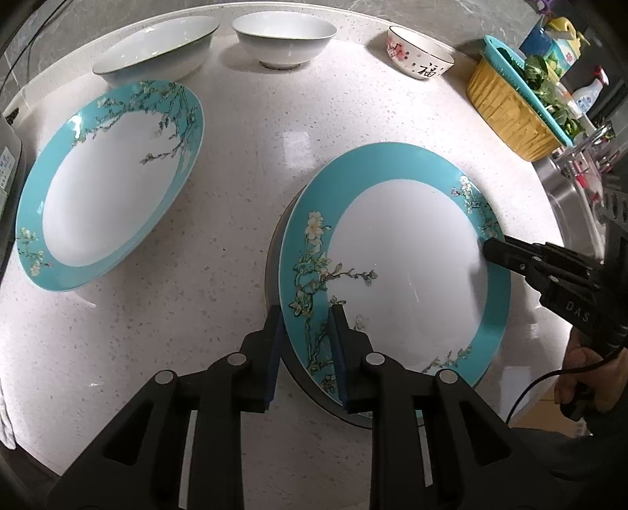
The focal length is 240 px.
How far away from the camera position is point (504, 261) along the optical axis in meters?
0.13

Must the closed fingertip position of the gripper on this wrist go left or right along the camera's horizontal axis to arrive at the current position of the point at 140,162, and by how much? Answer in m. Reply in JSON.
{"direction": "left", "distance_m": 0.119}

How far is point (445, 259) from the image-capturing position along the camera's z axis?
0.14m

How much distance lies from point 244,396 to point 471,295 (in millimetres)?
152

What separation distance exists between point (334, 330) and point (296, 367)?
0.03 meters

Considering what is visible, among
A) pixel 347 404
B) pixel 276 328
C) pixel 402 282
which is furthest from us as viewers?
pixel 402 282

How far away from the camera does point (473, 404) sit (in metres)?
0.05

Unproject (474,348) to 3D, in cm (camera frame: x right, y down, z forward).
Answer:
(11.2, 6.4, 12.4)

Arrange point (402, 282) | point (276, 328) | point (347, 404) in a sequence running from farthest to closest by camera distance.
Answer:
point (402, 282) → point (276, 328) → point (347, 404)

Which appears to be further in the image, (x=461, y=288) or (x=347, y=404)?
(x=461, y=288)

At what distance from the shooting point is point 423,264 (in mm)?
136

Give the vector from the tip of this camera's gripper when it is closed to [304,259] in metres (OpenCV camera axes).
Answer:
(-0.001, -0.032, -0.014)

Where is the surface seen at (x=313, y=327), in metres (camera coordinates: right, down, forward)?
(0.003, 0.035, 0.109)

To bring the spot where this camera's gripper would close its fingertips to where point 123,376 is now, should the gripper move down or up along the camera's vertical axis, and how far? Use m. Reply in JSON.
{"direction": "down", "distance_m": 0.036}

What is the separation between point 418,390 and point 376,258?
0.08 meters

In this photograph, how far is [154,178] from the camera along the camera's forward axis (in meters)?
0.13

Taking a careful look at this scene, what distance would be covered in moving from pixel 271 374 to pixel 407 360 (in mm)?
85

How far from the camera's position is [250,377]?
66 millimetres

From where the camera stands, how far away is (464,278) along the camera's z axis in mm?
139

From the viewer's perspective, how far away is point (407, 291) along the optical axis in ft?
0.43

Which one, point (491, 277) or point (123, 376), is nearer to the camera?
point (123, 376)

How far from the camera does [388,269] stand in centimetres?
13.1

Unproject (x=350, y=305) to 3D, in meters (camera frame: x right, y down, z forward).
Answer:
(0.023, 0.027, 0.121)

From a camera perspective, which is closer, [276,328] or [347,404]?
[347,404]

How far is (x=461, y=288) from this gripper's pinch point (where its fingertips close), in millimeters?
104

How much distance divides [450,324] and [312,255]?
9.8cm
